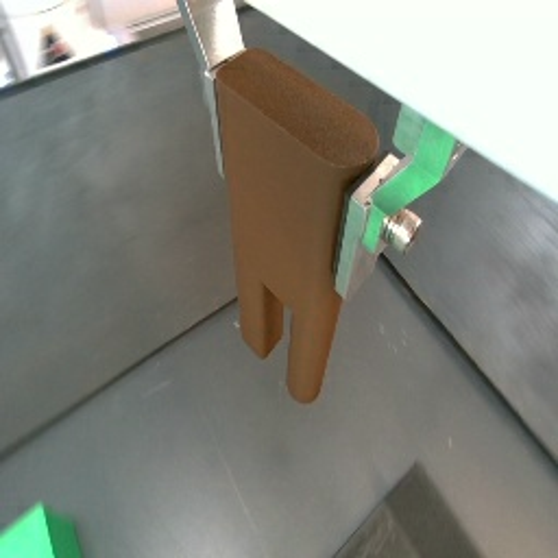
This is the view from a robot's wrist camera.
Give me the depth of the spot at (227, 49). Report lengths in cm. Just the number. 13.0
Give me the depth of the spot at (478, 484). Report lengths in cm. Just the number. 30.2
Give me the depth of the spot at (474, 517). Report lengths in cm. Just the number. 29.0
